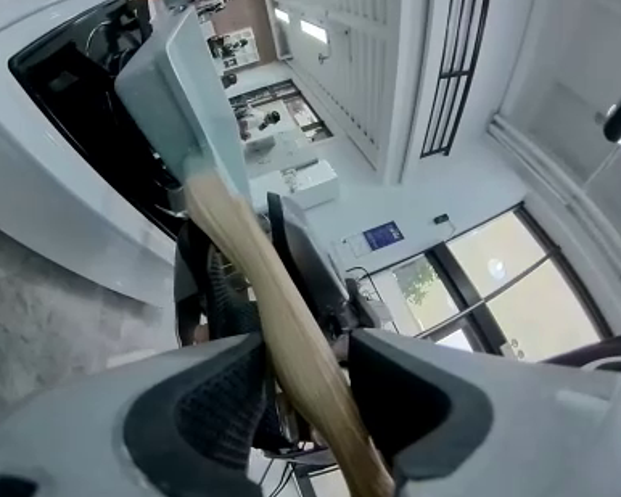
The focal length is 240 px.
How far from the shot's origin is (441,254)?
2.945m

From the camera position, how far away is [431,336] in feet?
8.477

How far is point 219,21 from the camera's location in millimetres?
4237

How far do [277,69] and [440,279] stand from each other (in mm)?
6323

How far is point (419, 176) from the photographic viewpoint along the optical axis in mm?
3310

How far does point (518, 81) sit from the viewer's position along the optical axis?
8.079ft

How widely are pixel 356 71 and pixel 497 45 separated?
204.4 cm

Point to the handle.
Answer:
(251, 277)

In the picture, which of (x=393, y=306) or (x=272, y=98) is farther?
(x=272, y=98)

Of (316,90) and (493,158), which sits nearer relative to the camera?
(493,158)

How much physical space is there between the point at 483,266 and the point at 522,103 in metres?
2.756

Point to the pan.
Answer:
[171,100]

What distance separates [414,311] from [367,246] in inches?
37.54

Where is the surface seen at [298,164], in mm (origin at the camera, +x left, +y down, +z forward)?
(163, -1126, 3135)

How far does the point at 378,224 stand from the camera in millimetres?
3035

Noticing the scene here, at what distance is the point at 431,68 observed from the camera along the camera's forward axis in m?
1.864

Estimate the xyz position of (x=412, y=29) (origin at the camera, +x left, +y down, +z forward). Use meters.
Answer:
(-0.919, -1.894, 1.537)

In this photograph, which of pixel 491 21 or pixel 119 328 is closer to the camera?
pixel 119 328

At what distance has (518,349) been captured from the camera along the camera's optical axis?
2.252m
